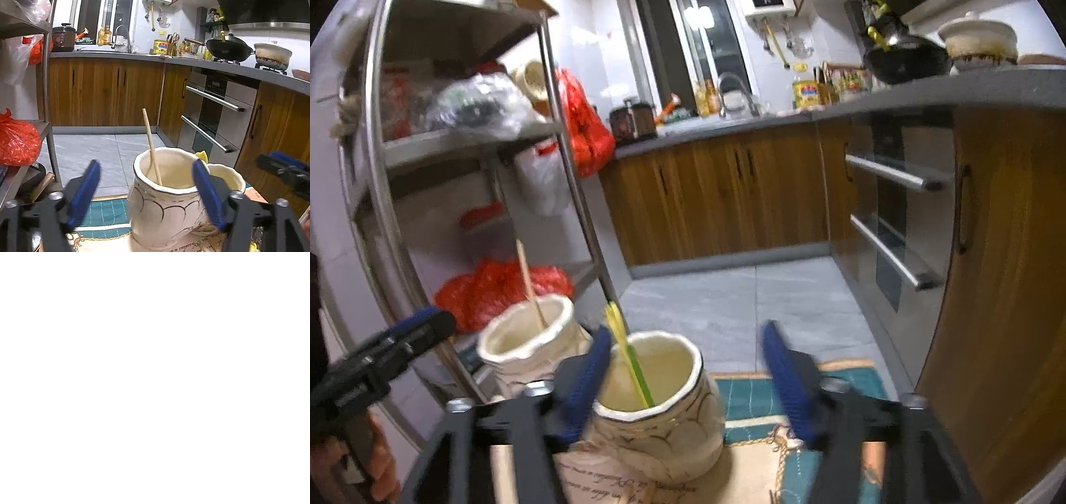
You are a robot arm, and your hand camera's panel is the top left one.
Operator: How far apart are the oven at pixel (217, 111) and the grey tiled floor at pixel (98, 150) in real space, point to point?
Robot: 0.985m
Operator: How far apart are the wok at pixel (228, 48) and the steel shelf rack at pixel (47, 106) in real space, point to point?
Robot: 1.127m
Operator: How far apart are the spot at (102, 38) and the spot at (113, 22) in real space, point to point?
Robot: 0.294m
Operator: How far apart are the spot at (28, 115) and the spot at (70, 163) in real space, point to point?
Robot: 0.537m
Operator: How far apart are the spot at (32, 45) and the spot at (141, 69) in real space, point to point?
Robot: 1.004m
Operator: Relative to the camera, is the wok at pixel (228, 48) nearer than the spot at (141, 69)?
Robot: yep
